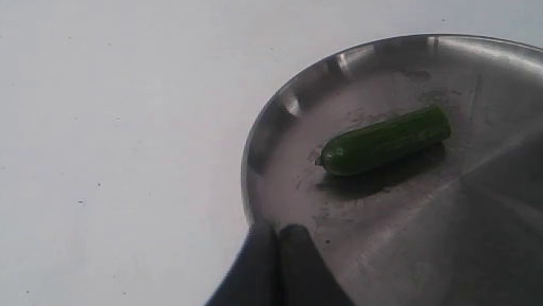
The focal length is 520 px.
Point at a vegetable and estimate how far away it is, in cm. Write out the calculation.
Position in the image: (386, 139)
Opposite edges: (319, 164), (448, 121)
Size in the image = sqrt((448 - 319)^2 + (164 - 121)^2) = 136 px
Actual size ≈ 8.6 cm
Depth = focal length * actual size / size in the image = 520 * 8.6 / 136 = 32.9 cm
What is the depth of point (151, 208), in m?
0.309
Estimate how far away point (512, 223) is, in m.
0.280
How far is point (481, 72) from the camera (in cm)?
37.6
